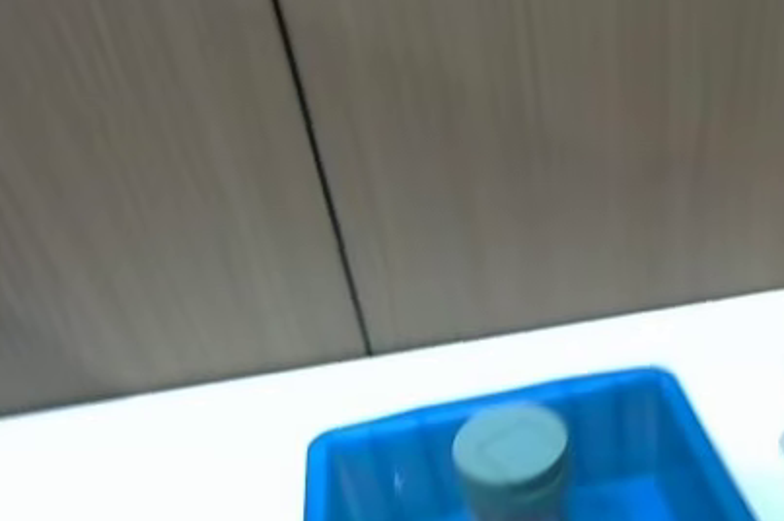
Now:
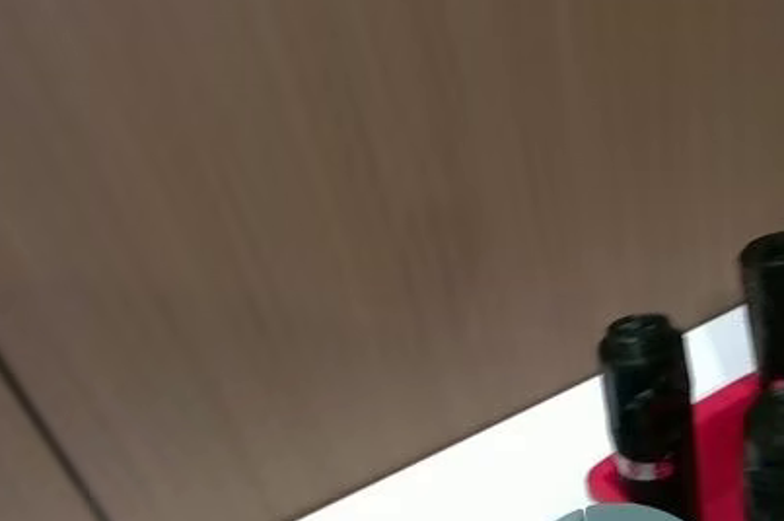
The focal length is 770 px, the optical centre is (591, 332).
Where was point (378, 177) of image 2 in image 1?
[660, 14]
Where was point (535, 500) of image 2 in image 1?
[730, 376]
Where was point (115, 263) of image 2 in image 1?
[411, 43]
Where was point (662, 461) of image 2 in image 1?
out of view
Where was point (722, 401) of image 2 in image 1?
out of view
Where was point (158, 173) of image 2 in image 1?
out of view
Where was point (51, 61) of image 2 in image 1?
out of view
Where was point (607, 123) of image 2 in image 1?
out of view
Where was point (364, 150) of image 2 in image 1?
out of view
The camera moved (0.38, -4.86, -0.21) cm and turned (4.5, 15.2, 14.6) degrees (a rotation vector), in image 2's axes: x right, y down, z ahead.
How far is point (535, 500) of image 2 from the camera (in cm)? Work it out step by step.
Match in image 1: (730, 376)
Lens distortion: small
Corrected for the turn = (730, 376) rotated by (-4.5, -15.2, -14.6) degrees = (541, 425)
Parallax in y = 425 - 500 = -75 px
Pixels from centre = 425 - 332 = 93 px
Depth = (focal length * move down - pixels from centre * move ahead) / parallax = (770 * (-4.86) - 93 * (-0.21)) / (-75) = (-3742.2 - (-19.53)) / (-75) = -3722.67 / (-75) = 49.6 cm
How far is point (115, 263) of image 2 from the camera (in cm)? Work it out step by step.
Match in image 1: (411, 43)
Lens distortion: small
Corrected for the turn = (411, 43) rotated by (-4.5, -15.2, -14.6) degrees = (116, 167)
Parallax in y = 167 - 263 = -96 px
Pixels from centre = 167 - 332 = -165 px
Depth = (focal length * move down - pixels from centre * move ahead) / parallax = (770 * (-4.86) - (-165) * (-0.21)) / (-96) = (-3742.2 - 34.65) / (-96) = -3776.85 / (-96) = 39.3 cm
